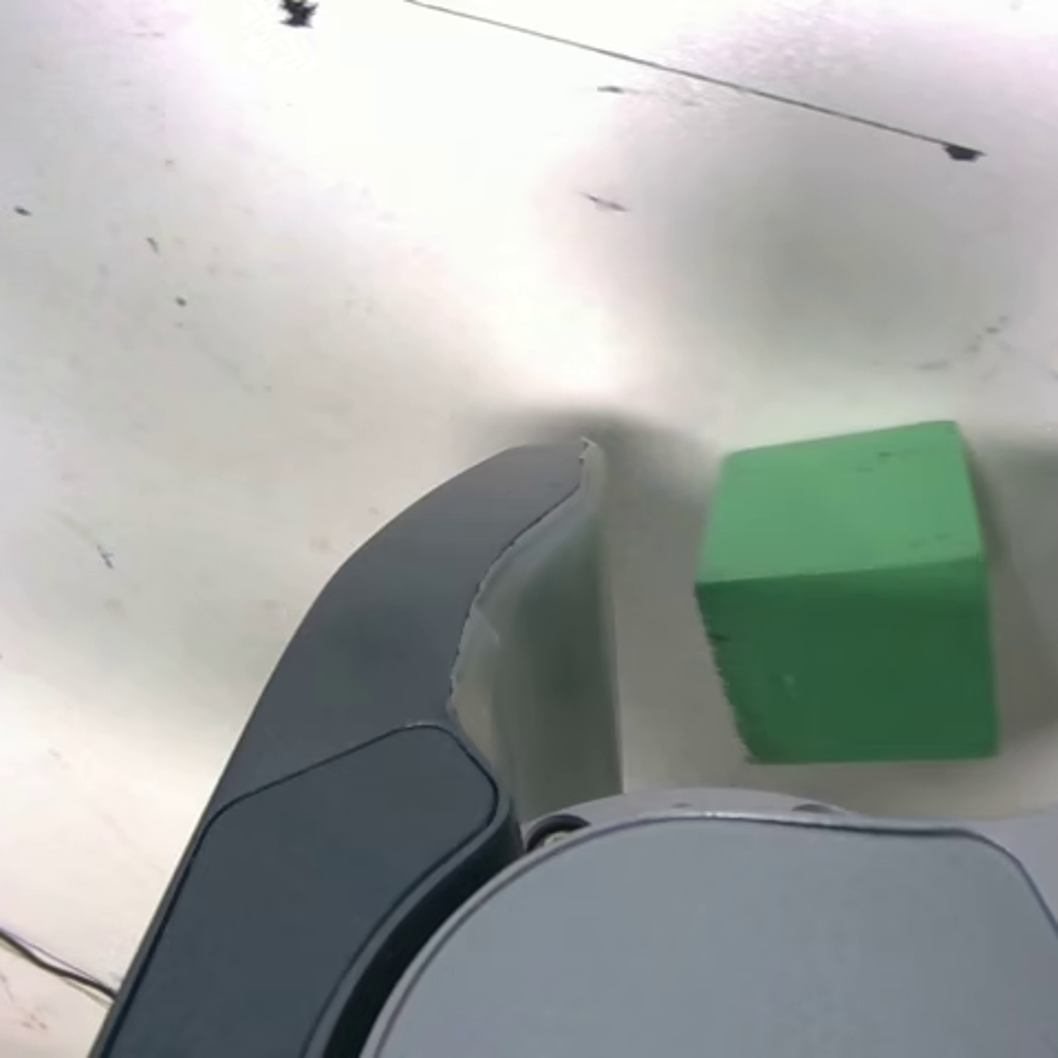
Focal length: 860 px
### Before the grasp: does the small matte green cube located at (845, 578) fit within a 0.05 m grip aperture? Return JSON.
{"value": true}

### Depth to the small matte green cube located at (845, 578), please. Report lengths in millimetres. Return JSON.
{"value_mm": 120}

